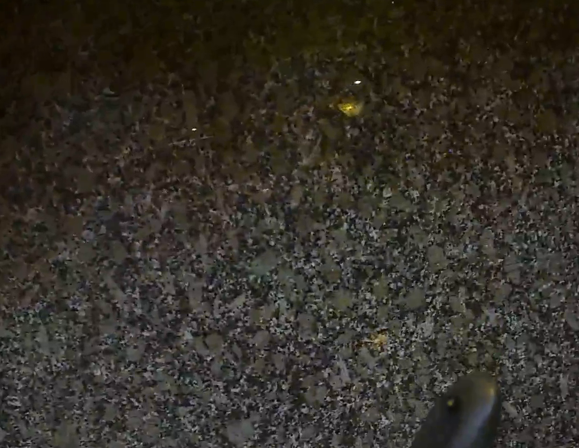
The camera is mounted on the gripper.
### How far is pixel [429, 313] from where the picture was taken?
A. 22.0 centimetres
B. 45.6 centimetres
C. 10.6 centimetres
B

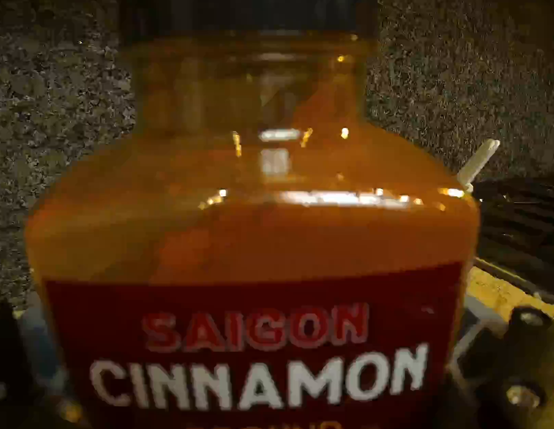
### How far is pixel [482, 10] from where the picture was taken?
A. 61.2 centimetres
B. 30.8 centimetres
A

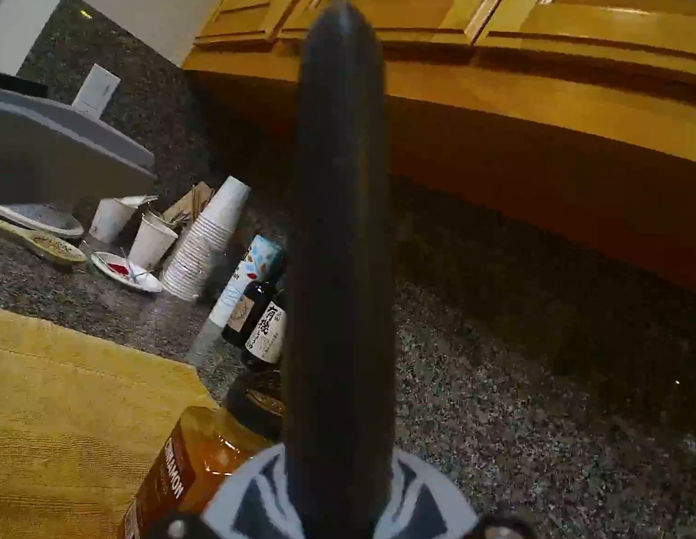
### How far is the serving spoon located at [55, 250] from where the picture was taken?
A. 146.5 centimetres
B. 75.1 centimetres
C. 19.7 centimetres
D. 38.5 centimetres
B

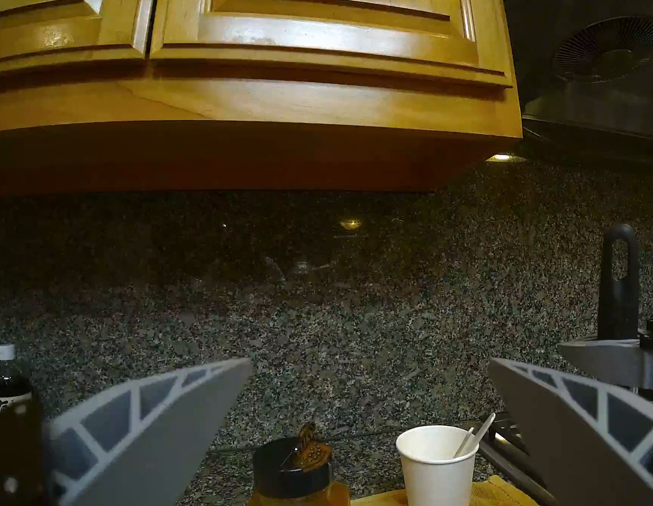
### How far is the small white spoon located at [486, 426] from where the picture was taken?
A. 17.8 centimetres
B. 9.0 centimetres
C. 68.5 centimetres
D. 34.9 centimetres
D

